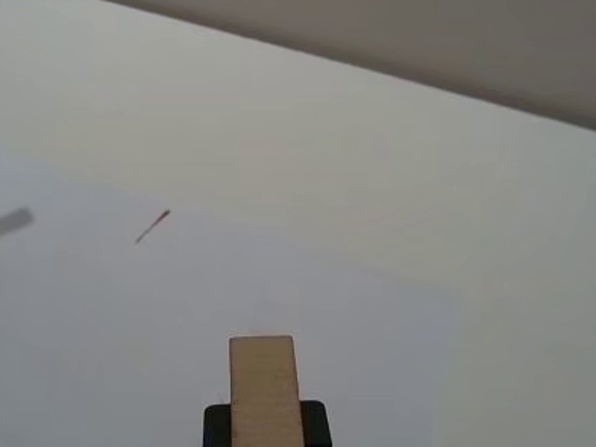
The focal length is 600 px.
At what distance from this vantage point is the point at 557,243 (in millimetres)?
242

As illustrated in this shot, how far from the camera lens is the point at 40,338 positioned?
199 millimetres

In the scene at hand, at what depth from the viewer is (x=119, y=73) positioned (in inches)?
11.13

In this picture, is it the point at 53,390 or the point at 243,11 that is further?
the point at 243,11

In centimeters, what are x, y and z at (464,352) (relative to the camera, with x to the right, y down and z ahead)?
(5.8, 4.5, 20.9)

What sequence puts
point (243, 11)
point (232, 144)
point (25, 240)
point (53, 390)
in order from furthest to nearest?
point (243, 11), point (232, 144), point (25, 240), point (53, 390)

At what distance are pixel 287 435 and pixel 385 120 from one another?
0.559 ft

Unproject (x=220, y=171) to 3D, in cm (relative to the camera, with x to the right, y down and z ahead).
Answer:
(-3.2, -2.1, 24.8)

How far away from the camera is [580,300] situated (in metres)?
0.226

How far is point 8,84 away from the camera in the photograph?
0.274 meters

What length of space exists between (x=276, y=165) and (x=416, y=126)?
2.70 inches

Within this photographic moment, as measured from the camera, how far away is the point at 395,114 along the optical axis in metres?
0.279

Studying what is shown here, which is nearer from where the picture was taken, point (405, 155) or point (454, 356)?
point (454, 356)

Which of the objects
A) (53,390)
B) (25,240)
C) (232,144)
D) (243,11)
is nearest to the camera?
(53,390)

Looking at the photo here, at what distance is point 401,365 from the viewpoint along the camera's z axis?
0.204 meters

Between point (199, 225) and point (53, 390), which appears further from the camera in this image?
point (199, 225)

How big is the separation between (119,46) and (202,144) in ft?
0.268

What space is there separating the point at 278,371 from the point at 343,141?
136 millimetres

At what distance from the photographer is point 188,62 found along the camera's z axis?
290 mm

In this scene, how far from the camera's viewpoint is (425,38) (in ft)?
1.121

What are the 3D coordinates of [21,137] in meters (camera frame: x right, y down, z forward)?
(-0.120, -0.038, 0.253)

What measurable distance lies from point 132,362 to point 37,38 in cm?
18.7

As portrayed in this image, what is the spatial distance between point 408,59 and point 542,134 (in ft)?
0.339
